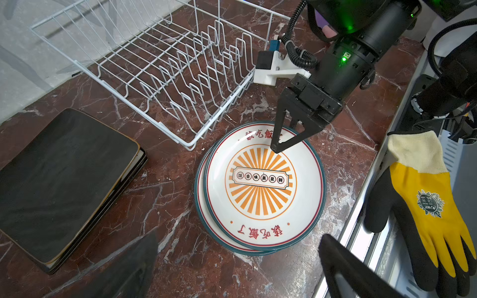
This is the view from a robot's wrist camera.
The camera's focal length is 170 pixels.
does the large round plate at <265, 188> fall within 100 mm of gripper tips
nope
